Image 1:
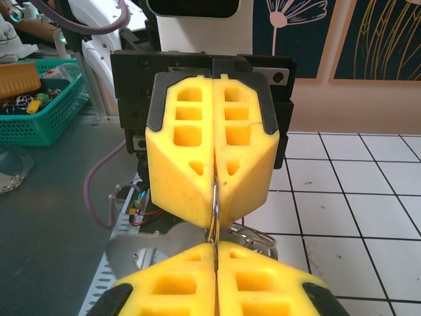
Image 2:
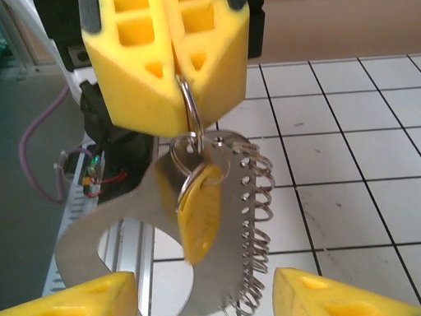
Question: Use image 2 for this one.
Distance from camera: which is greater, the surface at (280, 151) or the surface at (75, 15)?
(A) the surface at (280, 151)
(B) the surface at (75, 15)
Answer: A

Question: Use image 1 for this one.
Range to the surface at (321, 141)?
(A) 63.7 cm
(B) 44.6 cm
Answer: A

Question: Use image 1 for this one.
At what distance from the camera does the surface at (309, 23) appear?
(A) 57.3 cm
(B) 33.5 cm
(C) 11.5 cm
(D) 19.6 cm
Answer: A

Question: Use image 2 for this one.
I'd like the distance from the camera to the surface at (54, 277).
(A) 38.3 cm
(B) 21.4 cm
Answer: A

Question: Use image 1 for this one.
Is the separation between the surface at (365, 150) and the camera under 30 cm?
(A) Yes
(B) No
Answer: B

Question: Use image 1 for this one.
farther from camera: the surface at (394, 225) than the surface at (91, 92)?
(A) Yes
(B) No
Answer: B

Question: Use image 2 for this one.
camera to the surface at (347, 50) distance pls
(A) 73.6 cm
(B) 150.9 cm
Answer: A

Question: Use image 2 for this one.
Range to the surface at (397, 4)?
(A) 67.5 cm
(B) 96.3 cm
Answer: A

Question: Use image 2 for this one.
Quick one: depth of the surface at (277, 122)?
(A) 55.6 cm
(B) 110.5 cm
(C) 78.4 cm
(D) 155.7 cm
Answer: A

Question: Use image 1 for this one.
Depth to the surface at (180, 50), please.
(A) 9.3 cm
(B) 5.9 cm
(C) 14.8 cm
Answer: C

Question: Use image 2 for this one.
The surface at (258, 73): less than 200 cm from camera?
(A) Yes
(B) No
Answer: A

